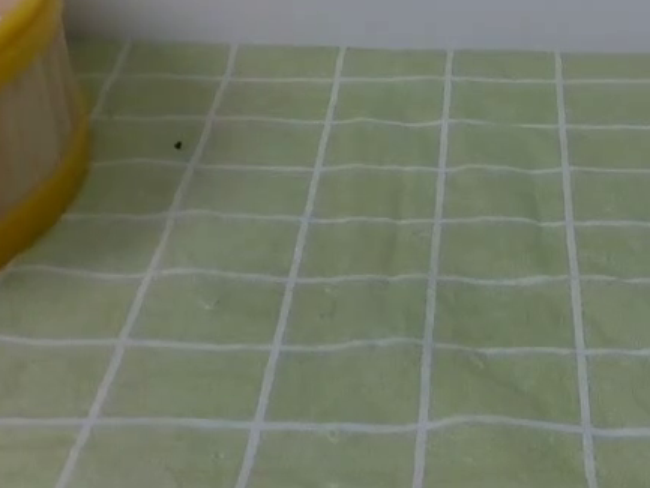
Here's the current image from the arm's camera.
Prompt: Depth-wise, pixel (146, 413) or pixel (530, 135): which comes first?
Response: pixel (146, 413)

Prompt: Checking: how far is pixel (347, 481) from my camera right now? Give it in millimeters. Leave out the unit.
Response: 366

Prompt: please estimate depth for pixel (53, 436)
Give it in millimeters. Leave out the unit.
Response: 391

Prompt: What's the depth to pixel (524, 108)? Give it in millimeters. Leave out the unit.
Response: 561

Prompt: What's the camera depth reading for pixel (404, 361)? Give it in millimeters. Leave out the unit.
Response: 412

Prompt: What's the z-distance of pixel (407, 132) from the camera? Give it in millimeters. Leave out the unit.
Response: 546

